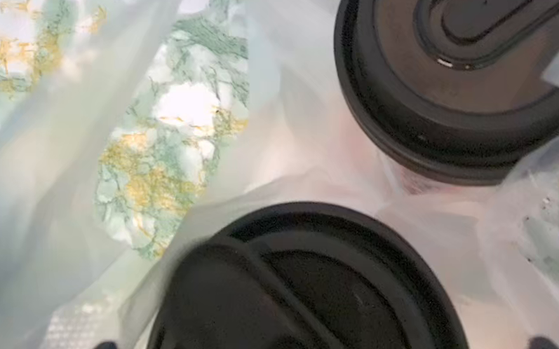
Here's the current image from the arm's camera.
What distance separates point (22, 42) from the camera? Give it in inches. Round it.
16 in
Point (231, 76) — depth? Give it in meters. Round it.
0.35 m
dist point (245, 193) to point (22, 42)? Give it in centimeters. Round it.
24 cm
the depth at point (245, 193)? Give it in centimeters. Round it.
33 cm
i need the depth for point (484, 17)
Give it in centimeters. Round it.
14 cm
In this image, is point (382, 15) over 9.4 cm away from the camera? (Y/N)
Y
